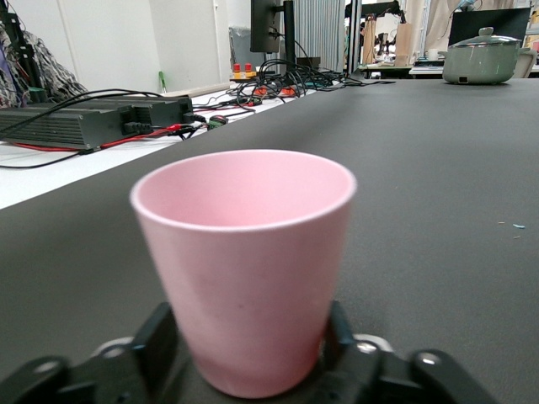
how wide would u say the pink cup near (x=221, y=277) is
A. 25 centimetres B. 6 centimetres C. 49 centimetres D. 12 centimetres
B. 6 centimetres

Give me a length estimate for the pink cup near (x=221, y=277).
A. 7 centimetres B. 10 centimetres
B. 10 centimetres

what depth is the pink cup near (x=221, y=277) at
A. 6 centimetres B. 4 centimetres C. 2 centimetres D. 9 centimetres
D. 9 centimetres

